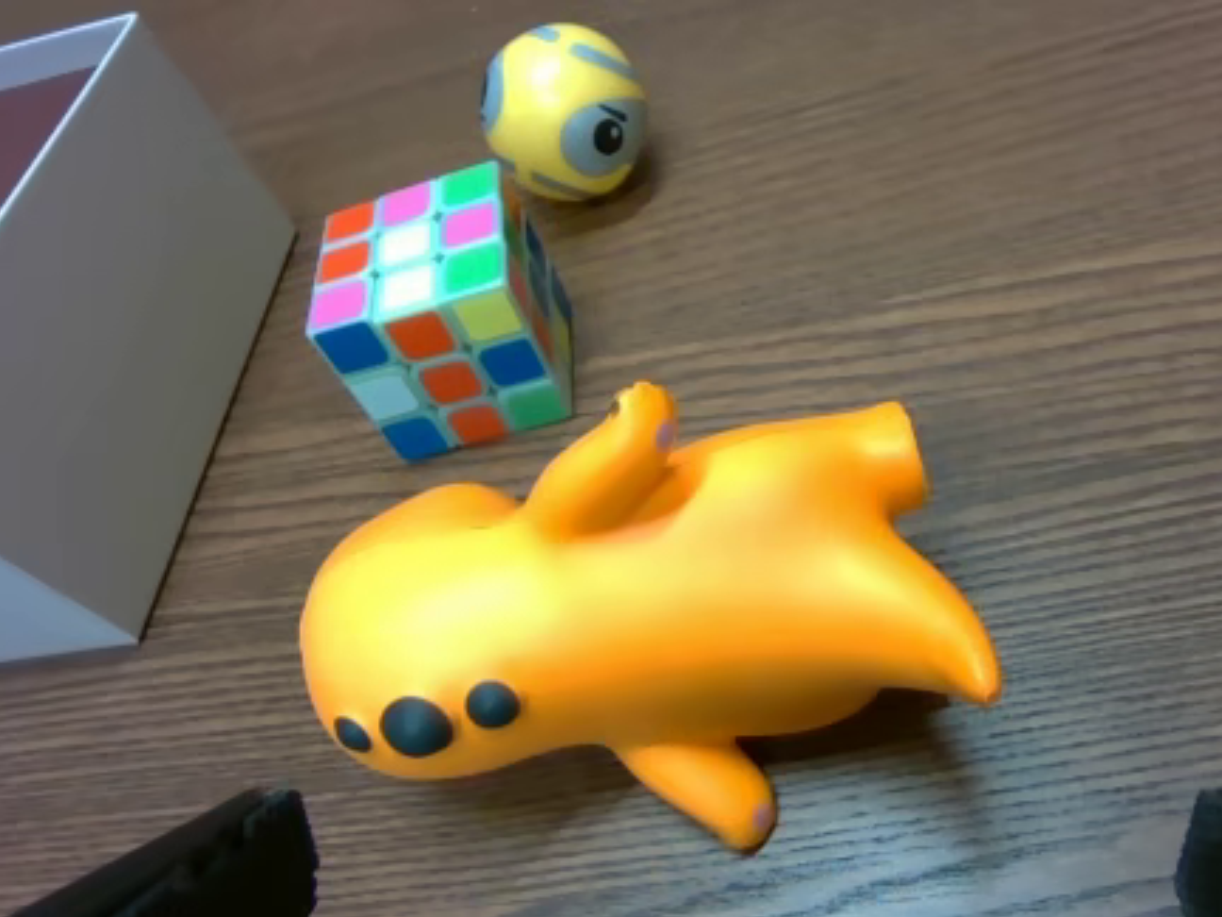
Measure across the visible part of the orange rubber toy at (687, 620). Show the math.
True size ≈ 12.1 cm
Edge pixels: (385, 774), (922, 502)
Size in pixels = √((922 − 385)² + (774 − 502)²) = 602 px
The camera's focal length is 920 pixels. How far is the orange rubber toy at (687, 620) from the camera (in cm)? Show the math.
Depth = focal length × true size ÷ size in pixels = 920 × 12.1 ÷ 602 = 18.5 cm
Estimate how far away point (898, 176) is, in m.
0.31
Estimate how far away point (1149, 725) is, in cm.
19.3
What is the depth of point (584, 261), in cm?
32.5
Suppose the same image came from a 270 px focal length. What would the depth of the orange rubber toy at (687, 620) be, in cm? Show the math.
Depth = focal length × true size ÷ size in pixels = 270 × 12.1 ÷ 602 = 5.4 cm
